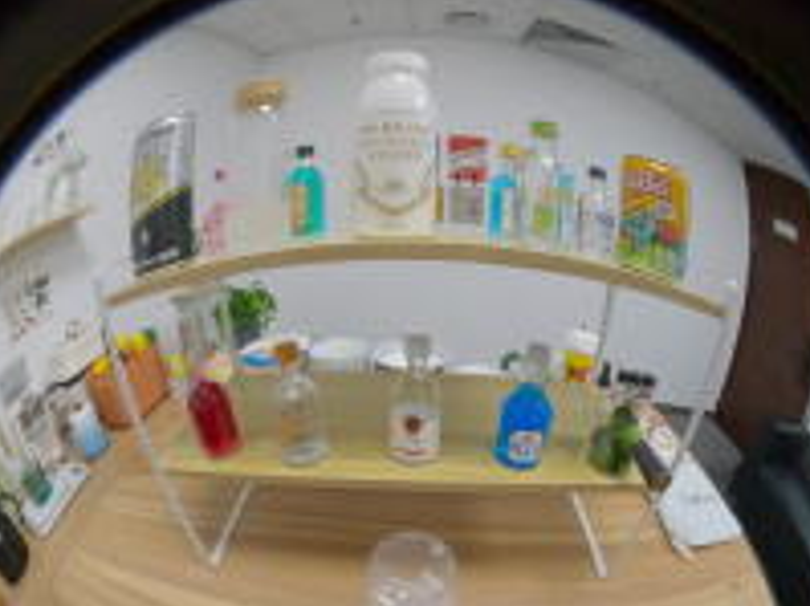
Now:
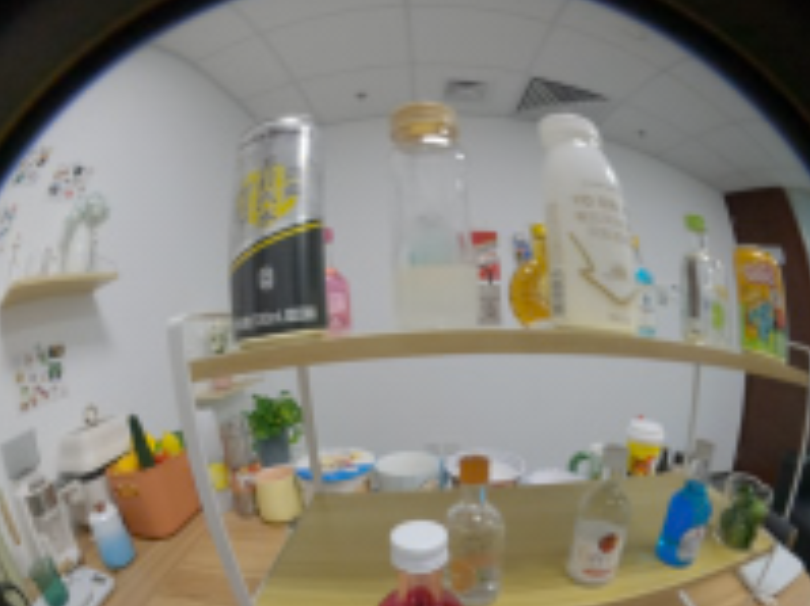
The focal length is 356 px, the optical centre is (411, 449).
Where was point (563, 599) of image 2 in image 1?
[375, 470]
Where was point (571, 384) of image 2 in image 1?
[552, 291]
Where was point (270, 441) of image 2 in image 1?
[241, 329]
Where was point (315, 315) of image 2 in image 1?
[179, 252]
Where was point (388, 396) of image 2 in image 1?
[364, 286]
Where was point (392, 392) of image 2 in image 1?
[368, 282]
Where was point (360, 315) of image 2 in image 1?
[340, 209]
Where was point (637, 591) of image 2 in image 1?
[449, 477]
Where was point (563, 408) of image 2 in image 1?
[541, 313]
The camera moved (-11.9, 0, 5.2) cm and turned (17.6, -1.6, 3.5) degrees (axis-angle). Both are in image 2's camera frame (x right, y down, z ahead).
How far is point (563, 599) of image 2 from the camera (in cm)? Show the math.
Same point in image 1: (375, 470)
Lens distortion: too large to triangulate
Estimated depth ~ 20.9 cm
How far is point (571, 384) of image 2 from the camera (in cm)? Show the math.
Same point in image 1: (552, 291)
Lens distortion: too large to triangulate
Estimated depth ~ 195.3 cm
